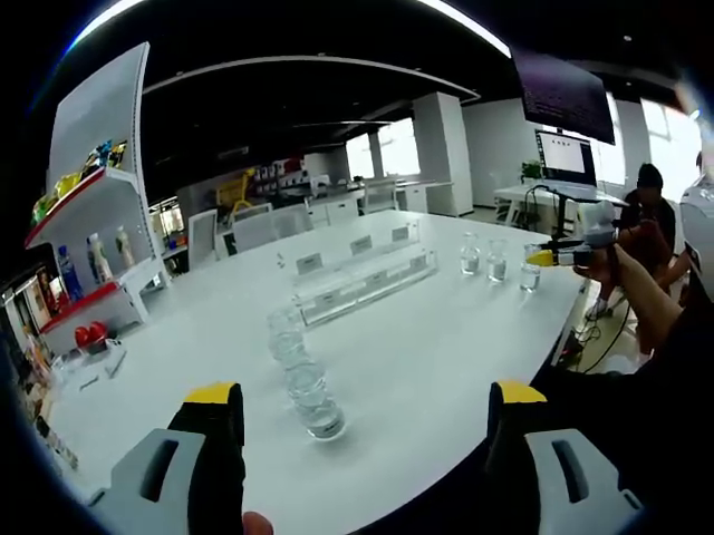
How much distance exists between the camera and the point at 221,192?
2273 mm

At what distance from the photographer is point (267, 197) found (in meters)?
5.22

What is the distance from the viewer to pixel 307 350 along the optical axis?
0.36m

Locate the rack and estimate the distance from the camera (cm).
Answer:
[363, 279], 47.2 cm

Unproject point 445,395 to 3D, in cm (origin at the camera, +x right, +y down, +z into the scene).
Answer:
(9.7, 14.7, 24.4)

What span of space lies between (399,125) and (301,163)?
259.8 centimetres

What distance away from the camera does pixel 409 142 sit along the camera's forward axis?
15.917ft

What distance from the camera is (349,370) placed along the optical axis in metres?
0.31

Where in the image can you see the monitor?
(567, 157)

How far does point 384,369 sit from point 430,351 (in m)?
0.07

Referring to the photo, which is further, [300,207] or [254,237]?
[300,207]

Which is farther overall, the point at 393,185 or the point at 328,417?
the point at 393,185

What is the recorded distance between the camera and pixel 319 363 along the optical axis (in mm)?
329

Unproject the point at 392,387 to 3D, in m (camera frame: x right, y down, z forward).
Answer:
(0.034, 0.145, 0.271)

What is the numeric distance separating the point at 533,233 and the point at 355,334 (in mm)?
788

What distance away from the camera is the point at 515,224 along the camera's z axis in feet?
6.47

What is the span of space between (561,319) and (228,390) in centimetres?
46.3

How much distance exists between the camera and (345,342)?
36.9 centimetres

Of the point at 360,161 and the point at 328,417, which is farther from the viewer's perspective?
the point at 360,161
